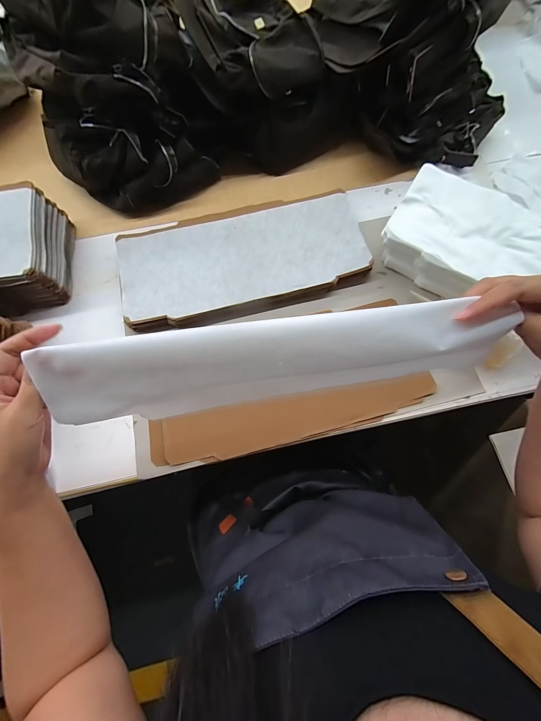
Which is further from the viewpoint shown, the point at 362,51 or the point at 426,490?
the point at 426,490

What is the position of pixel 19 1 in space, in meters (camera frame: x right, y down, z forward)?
(-0.379, -0.541, 0.428)

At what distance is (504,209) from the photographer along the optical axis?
0.460 metres

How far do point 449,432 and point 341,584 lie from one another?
21.63 inches

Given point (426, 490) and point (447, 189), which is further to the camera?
point (426, 490)

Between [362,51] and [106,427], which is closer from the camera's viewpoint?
[106,427]

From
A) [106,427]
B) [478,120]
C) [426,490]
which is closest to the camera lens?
[106,427]

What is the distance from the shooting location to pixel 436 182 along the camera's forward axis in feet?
1.549

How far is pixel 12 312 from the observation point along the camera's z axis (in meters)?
0.498

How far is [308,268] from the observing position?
1.602 ft

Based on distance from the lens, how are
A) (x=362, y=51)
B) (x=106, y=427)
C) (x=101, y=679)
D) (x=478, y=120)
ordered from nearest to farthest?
(x=101, y=679) < (x=106, y=427) < (x=362, y=51) < (x=478, y=120)

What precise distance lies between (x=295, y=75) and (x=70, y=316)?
56.4cm

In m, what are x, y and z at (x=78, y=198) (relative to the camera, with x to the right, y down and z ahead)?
(-0.381, -0.321, 0.563)

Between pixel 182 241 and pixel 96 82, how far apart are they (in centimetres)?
23.5

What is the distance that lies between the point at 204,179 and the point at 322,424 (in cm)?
51.7

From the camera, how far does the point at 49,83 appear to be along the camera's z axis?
41.0 cm

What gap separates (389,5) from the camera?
0.451 metres

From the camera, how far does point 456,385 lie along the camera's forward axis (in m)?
0.454

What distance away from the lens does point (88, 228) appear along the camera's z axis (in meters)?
0.560

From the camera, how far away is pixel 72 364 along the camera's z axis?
0.818 ft

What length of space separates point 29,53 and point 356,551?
0.814 metres

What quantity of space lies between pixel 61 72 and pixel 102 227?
8.75 inches

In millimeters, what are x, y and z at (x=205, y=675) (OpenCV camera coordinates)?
(-42, 205, 184)
